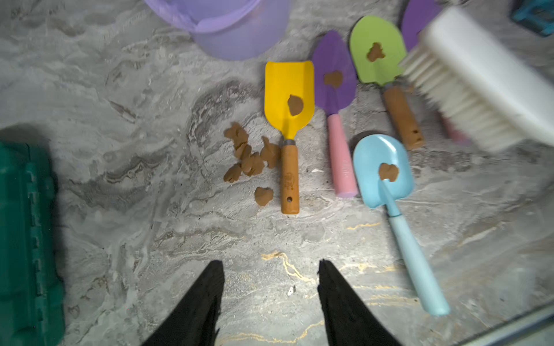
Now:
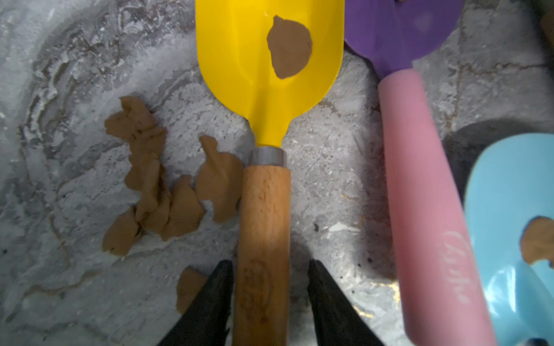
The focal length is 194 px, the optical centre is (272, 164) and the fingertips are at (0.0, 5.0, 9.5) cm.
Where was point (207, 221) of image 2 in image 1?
[265, 169]
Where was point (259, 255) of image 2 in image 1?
[289, 171]
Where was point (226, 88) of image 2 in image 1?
[273, 119]
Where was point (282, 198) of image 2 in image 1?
[295, 155]
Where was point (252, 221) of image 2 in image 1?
[286, 162]
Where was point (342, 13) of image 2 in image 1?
[313, 96]
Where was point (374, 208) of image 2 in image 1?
[328, 163]
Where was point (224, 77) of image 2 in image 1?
[272, 115]
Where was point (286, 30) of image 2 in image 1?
[294, 99]
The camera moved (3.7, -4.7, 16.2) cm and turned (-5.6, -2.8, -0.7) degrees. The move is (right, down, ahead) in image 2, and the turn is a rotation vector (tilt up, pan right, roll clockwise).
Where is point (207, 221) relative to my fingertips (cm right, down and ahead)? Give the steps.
Match in image 1: (265, 169)
Lens distortion: small
Corrected for the turn = (265, 169) rotated by (5.6, 2.8, 0.7) degrees = (275, 150)
Parallax in y = 150 - 221 = -71 px
Pixels from centre = 150 - 164 = -14 px
Depth = (focal length * move down - pixels from centre * move ahead) / parallax = (194 * (-4.7) - (-14) * 16.2) / (-71) = (-911.8 - (-226.8)) / (-71) = -685 / (-71) = 9.6 cm
Right of the camera: about -3.3 cm
Down from the camera: about 2.7 cm
Offset = (right, down, depth) - fingertips = (-3.3, 2.7, 9.6) - (0.0, 5.0, 9.5) = (-3.3, -2.3, 0.1) cm
Between the fingers? no
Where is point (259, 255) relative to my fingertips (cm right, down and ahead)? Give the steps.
Match in image 1: (289, 171)
Lens distortion: small
Corrected for the turn = (289, 171) rotated by (5.6, 2.8, 0.7) degrees = (299, 152)
Parallax in y = 152 - 255 = -103 px
Pixels from centre = 152 - 164 = -12 px
Depth = (focal length * move down - pixels from centre * move ahead) / parallax = (194 * (-4.7) - (-12) * 16.2) / (-103) = (-911.8 - (-194.4)) / (-103) = -717.4 / (-103) = 7.0 cm
Right of the camera: about -0.5 cm
Down from the camera: about 3.1 cm
Offset = (right, down, depth) - fingertips = (-0.5, 3.1, 7.0) - (0.0, 5.0, 9.5) = (-0.5, -1.9, -2.5) cm
Between the fingers? no
